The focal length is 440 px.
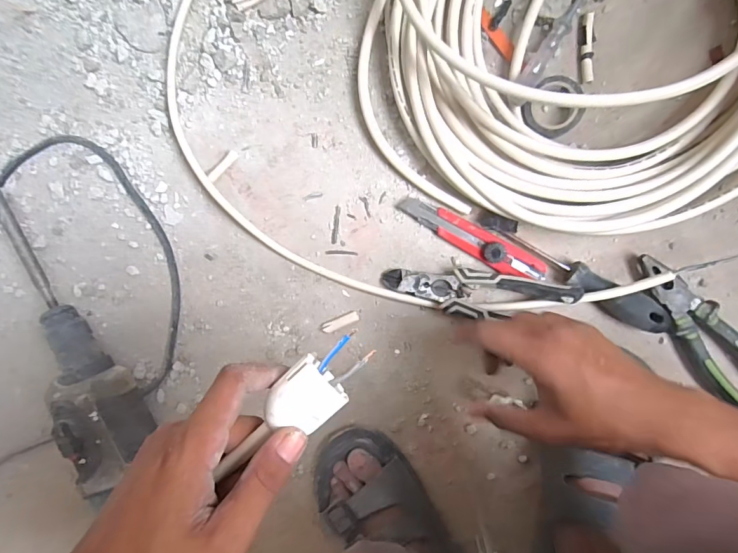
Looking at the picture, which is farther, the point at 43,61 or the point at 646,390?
the point at 43,61

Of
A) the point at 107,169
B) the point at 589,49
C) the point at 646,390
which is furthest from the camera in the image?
the point at 107,169

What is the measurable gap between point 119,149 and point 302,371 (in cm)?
40.2

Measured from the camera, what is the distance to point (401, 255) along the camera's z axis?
0.476 meters

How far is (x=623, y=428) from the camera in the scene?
289 mm

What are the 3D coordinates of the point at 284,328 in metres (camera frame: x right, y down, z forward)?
(-0.096, 0.058, 0.499)

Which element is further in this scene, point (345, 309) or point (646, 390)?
point (345, 309)

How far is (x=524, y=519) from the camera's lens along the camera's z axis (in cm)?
48.3

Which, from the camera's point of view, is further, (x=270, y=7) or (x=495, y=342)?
(x=270, y=7)

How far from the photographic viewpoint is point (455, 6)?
40.8cm

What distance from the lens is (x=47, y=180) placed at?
513 mm

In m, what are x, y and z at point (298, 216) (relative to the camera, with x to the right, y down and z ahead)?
(-0.077, -0.066, 0.484)

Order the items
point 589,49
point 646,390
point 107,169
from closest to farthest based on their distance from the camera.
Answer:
point 646,390 < point 589,49 < point 107,169

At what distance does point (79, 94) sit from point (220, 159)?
0.180m

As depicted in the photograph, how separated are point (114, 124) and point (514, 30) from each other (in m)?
0.439

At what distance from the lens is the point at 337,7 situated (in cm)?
45.2

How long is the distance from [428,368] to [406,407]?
50mm

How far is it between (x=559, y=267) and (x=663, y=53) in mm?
224

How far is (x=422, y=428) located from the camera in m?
0.490

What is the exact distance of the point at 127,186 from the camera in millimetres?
500

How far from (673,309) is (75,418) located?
2.000 ft

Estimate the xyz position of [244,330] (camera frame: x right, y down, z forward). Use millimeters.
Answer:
(-142, 62, 503)

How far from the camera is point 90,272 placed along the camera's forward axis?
52.2 cm
